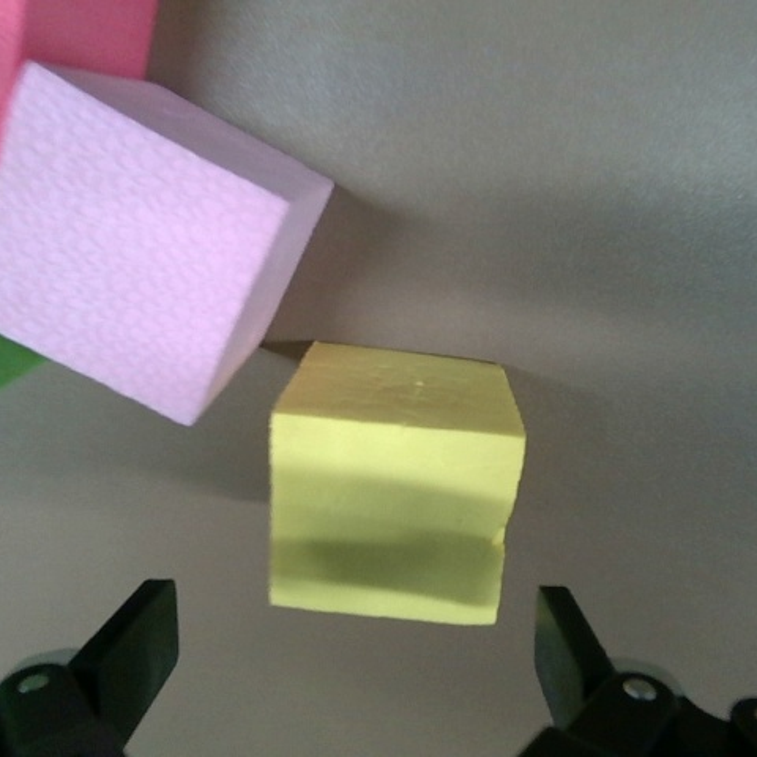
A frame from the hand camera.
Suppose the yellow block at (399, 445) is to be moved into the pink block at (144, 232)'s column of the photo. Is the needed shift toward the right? No
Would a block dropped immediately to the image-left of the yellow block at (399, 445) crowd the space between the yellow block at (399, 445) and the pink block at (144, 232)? Yes
